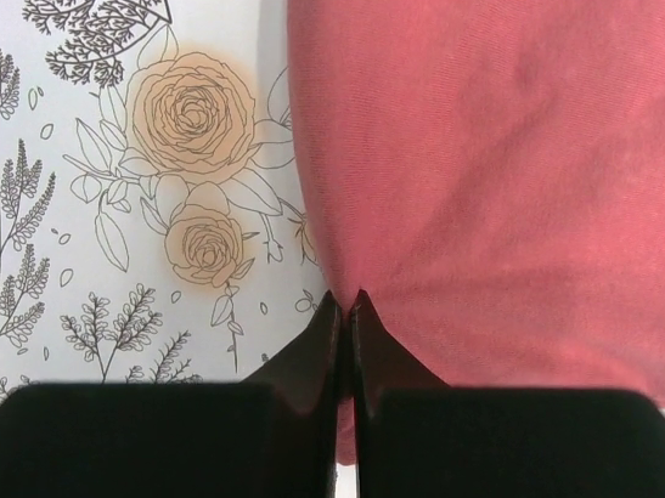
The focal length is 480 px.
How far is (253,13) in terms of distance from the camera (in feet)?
0.468

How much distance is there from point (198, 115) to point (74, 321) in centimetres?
8.2

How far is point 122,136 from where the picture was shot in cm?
15.2

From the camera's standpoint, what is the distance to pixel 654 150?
14.5cm

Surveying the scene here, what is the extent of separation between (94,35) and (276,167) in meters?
0.067

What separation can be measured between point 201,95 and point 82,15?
1.63 inches

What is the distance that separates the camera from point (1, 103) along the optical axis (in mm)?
150

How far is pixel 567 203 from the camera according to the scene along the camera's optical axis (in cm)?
14.9

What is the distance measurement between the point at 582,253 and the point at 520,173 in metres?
0.034

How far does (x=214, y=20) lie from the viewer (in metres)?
0.143

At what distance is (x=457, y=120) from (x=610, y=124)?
0.048m

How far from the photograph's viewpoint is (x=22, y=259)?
0.529ft

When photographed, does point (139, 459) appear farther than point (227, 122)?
No

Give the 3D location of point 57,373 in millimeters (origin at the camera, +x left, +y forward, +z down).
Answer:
(96, 171, 44)

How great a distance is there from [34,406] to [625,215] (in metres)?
0.165

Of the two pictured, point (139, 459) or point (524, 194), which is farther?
point (524, 194)

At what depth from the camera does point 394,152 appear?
14.6 centimetres

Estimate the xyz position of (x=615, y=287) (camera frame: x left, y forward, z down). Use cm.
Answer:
(-9.5, 15.5, 1.3)

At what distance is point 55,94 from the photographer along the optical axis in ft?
0.489

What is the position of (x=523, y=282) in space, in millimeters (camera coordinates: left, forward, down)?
(-63, 155, 11)

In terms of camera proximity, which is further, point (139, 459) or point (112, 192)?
point (112, 192)
